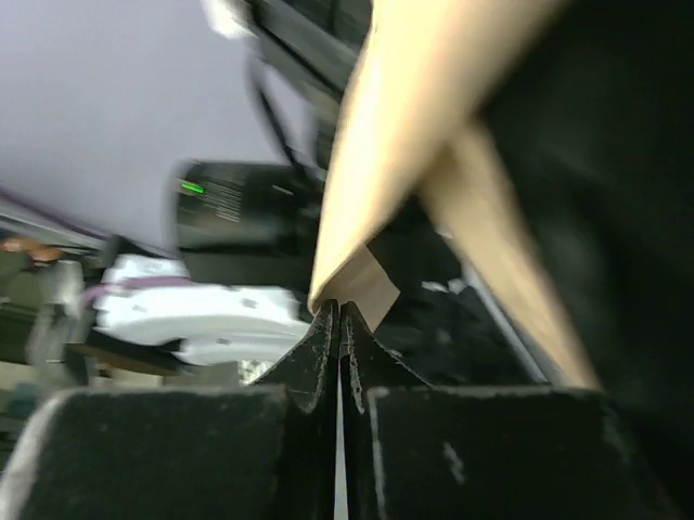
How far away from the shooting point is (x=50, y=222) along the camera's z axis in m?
0.59

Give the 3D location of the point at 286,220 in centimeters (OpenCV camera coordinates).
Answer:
(-2.5, -1.7, 18.1)

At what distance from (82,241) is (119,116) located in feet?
0.70

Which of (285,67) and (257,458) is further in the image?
(285,67)

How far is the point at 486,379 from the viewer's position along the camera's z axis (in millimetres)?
414

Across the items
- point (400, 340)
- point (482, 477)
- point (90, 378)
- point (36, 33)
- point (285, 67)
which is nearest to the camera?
point (482, 477)

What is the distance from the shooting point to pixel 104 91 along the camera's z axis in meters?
0.49

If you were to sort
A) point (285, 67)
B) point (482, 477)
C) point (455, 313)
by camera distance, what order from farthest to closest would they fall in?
1. point (455, 313)
2. point (285, 67)
3. point (482, 477)

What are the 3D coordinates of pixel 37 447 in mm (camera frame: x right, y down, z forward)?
(-23, 14, 32)

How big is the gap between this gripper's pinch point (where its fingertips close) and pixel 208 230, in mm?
71

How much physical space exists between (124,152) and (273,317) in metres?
0.41

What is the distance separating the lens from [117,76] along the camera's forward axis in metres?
0.48

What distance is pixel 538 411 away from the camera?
3.3cm

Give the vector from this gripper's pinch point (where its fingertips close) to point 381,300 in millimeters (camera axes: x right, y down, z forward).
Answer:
(19, 1, 49)

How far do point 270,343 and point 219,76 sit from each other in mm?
334

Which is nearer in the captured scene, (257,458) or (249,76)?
(257,458)

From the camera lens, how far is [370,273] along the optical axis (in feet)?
0.60

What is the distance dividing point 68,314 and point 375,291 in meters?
0.53

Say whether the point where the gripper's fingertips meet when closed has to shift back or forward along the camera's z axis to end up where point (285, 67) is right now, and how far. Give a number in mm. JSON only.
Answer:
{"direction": "back", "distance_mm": 21}

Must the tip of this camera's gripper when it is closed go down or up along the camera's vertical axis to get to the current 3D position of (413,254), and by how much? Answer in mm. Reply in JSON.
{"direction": "up", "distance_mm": 21}

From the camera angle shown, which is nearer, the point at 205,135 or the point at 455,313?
the point at 455,313

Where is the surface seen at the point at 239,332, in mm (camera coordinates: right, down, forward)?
(-75, 50, 298)

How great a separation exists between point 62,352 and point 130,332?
0.32 m

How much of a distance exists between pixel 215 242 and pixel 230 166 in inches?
1.43

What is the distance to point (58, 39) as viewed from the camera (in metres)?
0.44

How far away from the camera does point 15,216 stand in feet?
1.89

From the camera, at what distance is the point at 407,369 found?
87 millimetres
